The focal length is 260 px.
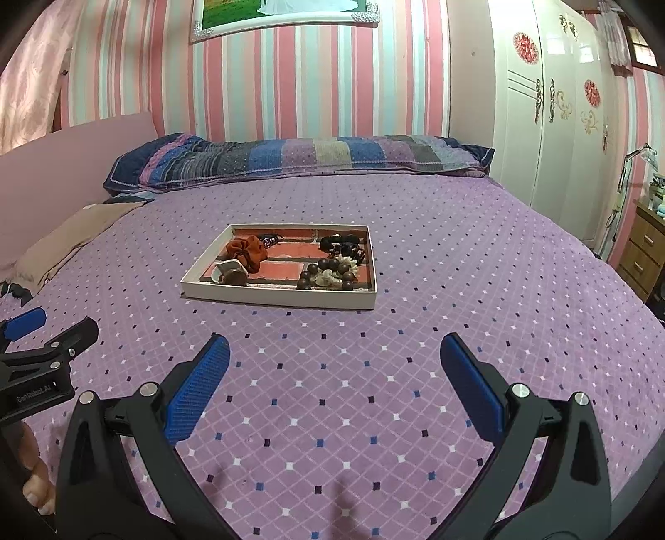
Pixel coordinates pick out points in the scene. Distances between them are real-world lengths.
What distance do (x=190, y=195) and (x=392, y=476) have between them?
1.20 meters

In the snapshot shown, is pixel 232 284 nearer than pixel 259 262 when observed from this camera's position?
Yes

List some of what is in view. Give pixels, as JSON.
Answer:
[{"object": "white wardrobe", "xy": [548, 116]}, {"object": "wooden nightstand", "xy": [644, 253]}]

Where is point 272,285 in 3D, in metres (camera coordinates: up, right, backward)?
(-0.037, -0.106, -0.444)

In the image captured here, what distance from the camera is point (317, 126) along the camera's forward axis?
1.62 m

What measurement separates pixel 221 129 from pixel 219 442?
76.53 inches

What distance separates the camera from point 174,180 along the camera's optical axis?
111.4 centimetres

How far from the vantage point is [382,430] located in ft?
0.72

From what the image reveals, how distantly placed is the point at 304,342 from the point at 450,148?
1.49 meters

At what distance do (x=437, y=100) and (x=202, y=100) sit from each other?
174.1 cm

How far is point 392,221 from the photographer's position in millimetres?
678

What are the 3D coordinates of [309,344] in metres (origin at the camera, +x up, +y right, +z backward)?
(-0.105, -0.030, -0.328)

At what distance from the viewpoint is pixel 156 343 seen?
0.31 meters

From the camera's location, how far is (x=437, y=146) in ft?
4.32

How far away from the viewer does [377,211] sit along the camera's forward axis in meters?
0.73

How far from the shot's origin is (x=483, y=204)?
0.83 m

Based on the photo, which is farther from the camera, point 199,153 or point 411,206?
point 199,153

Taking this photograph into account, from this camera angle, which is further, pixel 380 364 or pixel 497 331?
pixel 497 331
